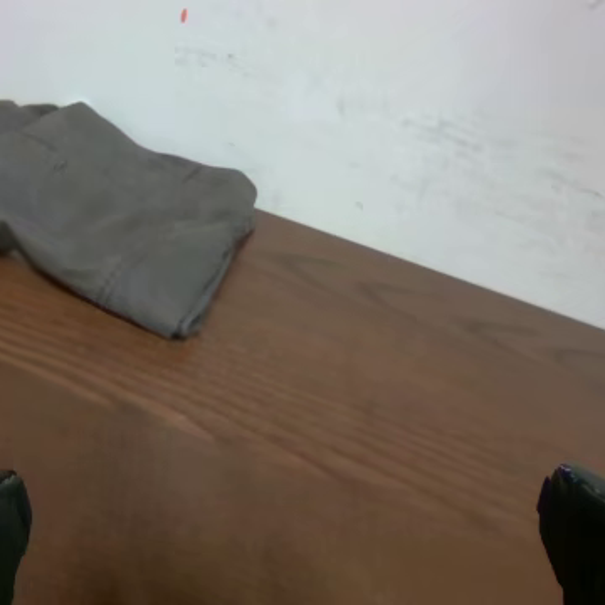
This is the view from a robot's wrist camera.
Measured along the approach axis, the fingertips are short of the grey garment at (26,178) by 35.5 cm.
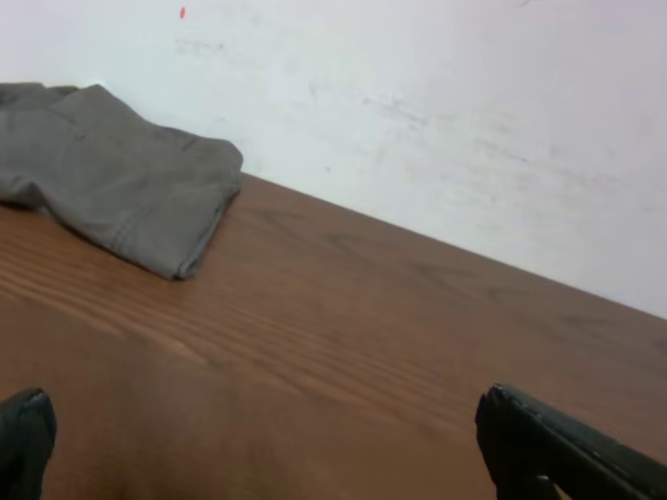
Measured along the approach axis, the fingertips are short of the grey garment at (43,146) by 35.3 cm.
